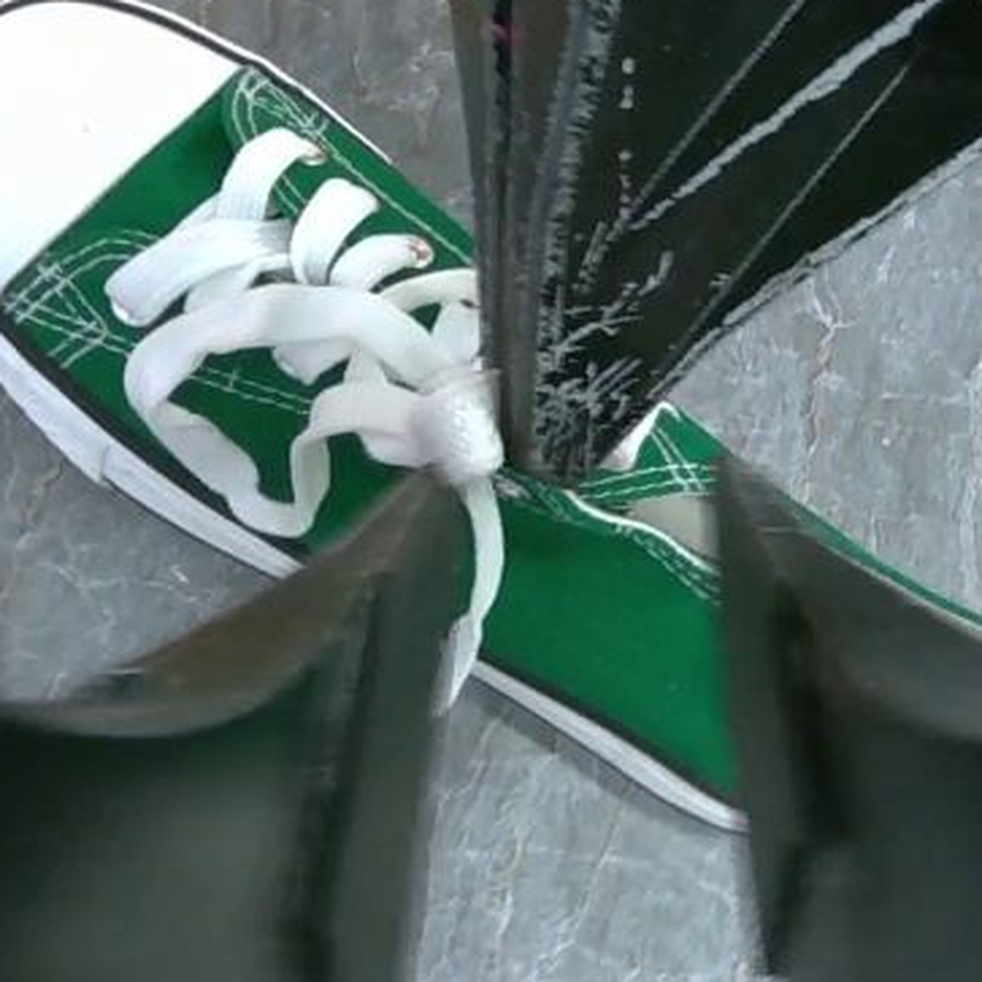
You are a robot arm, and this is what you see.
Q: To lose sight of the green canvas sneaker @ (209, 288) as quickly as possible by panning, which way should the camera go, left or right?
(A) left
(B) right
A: B
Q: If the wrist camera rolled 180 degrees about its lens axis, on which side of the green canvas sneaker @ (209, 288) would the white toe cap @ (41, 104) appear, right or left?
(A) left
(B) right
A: B
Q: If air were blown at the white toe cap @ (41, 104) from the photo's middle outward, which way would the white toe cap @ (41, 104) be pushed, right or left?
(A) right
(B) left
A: B
